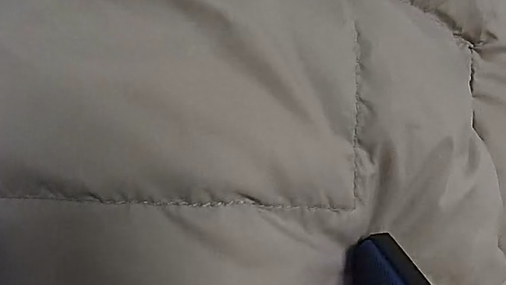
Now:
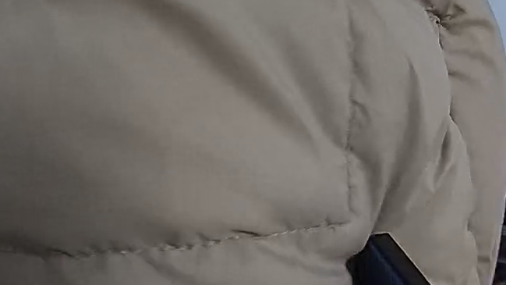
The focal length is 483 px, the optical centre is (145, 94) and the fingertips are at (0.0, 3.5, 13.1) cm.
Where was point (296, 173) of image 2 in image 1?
[301, 153]
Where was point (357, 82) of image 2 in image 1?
[363, 83]
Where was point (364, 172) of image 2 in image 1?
[371, 166]
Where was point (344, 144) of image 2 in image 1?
[352, 137]
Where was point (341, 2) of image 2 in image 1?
[348, 13]
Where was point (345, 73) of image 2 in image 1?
[352, 74]
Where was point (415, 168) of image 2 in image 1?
[432, 174]
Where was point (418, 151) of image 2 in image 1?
[435, 158]
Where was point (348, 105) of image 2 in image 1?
[355, 102]
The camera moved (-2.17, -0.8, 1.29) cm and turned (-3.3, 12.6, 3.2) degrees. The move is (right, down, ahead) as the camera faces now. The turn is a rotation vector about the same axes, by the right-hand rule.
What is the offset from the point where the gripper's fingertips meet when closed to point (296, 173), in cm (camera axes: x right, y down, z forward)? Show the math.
Same point in image 1: (301, 153)
Lens distortion: small
Corrected for the turn = (301, 153) rotated by (3.3, -12.6, -3.2) degrees = (191, 117)
Disparity in x = 191 - 296 = -105 px
Pixels from centre = 191 - 145 = 46 px
Depth = (focal length × move right - pixels from centre × move ahead) / disparity = (483 × (-2.17) - 46 × 1.29) / (-105) = (-1048.11 - 59.34) / (-105) = -1107.45 / (-105) = 10.5 cm
Right of the camera ≈ 3.5 cm
Down from the camera ≈ 1.8 cm
From the fingertips = (right, down, depth) - fingertips = (3.5, 1.8, 10.5) - (0.0, 3.5, 13.1) = (3.5, -1.7, -2.6) cm
Between the fingers? no
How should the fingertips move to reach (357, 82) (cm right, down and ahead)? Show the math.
Same point in image 1: (363, 83)
Lens distortion: noticeable, but triangulation still works here
Corrected for the turn = (363, 83) rotated by (3.3, -12.6, -3.2) degrees = (244, 48)
Disparity in x = 244 - 357 = -113 px
Pixels from centre = 244 - 145 = 99 px
Depth = (focal length × move right - pixels from centre × move ahead) / disparity = (483 × (-2.17) - 99 × 1.29) / (-113) = (-1048.11 - 127.71) / (-113) = -1175.82 / (-113) = 10.4 cm
Right of the camera ≈ 4.9 cm
Down from the camera ≈ -0.3 cm
From the fingertips = (right, down, depth) - fingertips = (4.9, -0.3, 10.4) - (0.0, 3.5, 13.1) = (4.9, -3.8, -2.7) cm
Between the fingers? no
